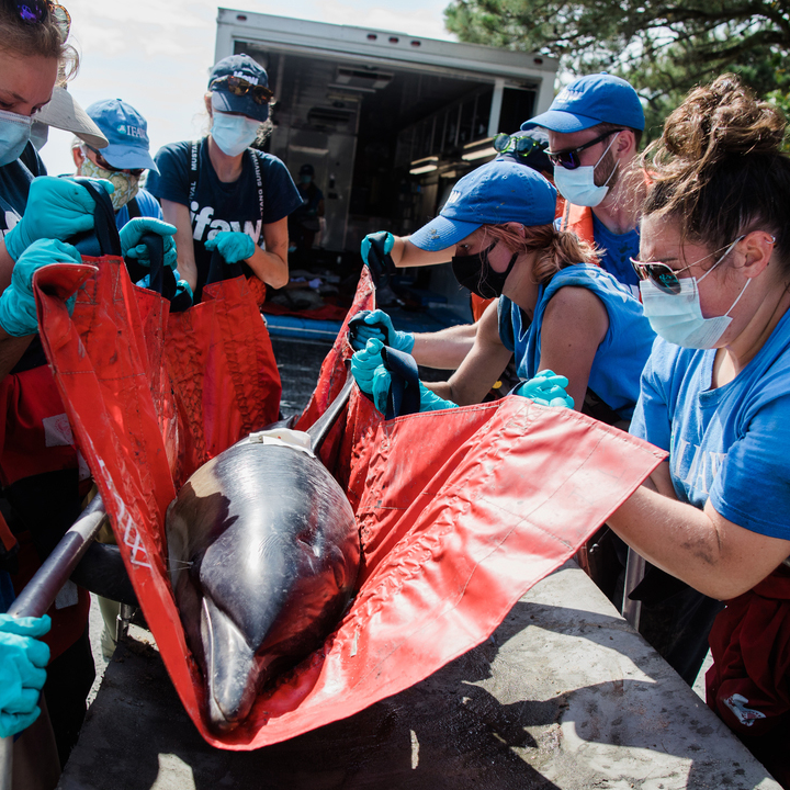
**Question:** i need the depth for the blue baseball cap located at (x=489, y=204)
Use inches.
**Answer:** 61 inches

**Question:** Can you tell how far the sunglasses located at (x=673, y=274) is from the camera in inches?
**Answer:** 43 inches

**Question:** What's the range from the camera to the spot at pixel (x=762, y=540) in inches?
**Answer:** 38 inches

